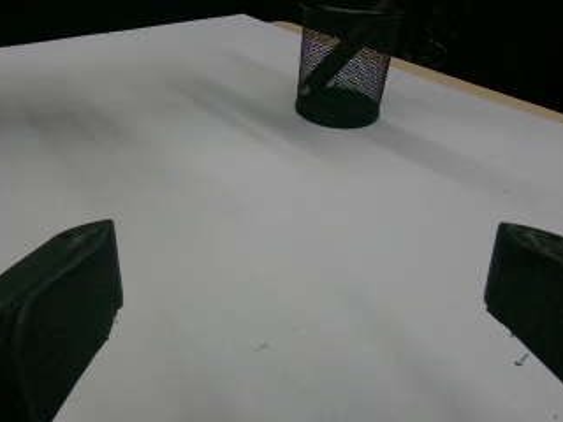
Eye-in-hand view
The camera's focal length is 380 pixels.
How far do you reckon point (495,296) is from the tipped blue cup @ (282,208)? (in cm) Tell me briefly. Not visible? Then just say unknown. unknown
